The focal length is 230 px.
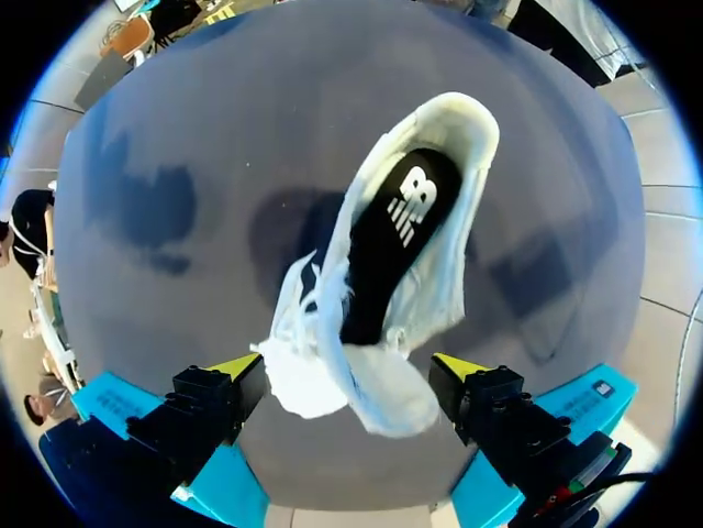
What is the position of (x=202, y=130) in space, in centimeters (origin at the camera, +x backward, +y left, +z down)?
(-19.6, 17.2, -16.3)

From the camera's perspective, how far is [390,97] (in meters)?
0.192

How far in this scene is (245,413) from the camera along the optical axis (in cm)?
7.7

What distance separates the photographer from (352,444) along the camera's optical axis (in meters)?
0.255

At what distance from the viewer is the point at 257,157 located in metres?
0.202

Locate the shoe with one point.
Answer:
(439,275)

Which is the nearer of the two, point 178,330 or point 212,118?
point 212,118

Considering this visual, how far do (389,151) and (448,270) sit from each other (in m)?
0.078

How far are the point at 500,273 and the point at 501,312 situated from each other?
0.048m

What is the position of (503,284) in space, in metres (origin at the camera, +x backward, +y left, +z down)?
(-0.220, -0.174, 0.017)

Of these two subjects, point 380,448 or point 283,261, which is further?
point 380,448

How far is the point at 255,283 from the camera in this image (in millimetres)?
221

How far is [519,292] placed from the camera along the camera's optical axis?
22.1 centimetres

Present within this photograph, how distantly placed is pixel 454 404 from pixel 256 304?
20.4 centimetres

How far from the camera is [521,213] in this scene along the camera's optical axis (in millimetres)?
208

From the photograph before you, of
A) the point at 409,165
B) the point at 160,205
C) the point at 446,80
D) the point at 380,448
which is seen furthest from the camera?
the point at 380,448

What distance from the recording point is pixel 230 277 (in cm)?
22.1

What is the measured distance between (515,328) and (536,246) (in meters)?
0.103
